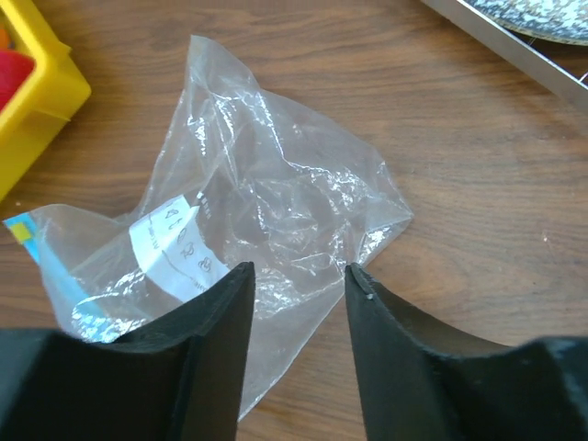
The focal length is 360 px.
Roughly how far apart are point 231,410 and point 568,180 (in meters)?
0.252

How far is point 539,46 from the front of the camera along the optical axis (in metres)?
0.240

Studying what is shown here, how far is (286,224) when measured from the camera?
0.297 m

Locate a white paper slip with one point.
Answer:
[175,243]

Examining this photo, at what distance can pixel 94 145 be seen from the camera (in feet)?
1.212

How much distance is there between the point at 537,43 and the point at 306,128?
167mm

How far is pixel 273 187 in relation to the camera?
300mm

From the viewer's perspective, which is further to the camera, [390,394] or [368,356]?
[368,356]

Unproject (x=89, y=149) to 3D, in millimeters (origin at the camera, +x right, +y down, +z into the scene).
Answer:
(-219, -80, 371)

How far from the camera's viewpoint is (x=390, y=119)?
27.5 centimetres

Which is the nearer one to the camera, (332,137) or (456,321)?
(456,321)

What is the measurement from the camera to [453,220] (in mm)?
258

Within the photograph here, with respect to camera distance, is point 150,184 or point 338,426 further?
point 150,184

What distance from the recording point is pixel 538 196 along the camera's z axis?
24.2cm

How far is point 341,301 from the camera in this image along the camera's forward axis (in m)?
0.282

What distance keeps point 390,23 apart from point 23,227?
1.052 feet

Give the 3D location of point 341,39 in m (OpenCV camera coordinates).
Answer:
(0.032, -0.150, 0.290)

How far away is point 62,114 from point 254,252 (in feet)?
0.821
